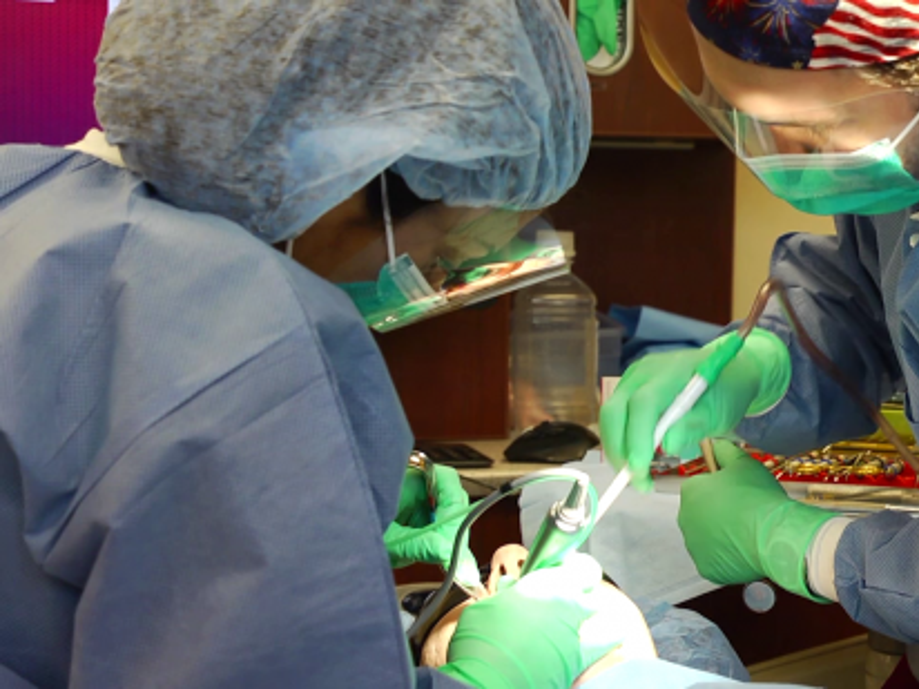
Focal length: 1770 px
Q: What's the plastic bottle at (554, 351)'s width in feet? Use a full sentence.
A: Side to side, the width of the plastic bottle at (554, 351) is about 0.3 feet.
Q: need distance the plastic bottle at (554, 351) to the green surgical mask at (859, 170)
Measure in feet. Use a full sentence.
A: The 3D distance between the plastic bottle at (554, 351) and the green surgical mask at (859, 170) comes to 2.6 feet.
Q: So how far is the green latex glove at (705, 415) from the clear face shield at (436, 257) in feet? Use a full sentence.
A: As the crow flies, the green latex glove at (705, 415) to the clear face shield at (436, 257) is 1.4 feet.
